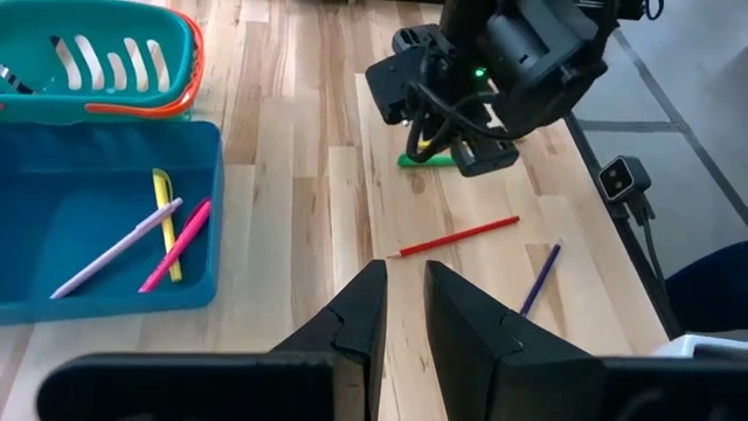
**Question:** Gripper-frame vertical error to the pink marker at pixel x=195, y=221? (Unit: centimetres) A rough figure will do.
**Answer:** Down: 9 centimetres

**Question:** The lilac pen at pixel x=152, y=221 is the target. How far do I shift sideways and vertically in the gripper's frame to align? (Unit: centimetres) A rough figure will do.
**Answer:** Left: 24 centimetres and down: 8 centimetres

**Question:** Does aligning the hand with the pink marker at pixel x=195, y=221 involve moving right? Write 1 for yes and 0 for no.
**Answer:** 0

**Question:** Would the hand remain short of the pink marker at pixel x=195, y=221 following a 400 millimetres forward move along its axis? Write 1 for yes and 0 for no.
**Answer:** 0

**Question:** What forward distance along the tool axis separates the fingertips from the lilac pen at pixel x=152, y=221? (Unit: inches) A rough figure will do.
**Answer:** 10 inches

